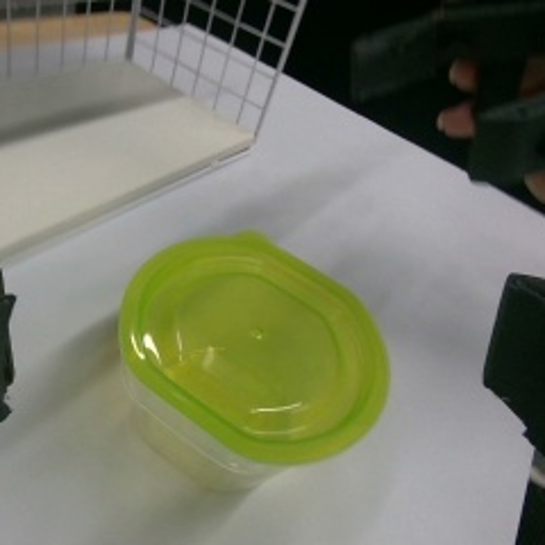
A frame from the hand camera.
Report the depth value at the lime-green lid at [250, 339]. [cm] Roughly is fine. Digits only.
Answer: 19
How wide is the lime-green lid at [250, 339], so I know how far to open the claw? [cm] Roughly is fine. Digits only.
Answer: 10
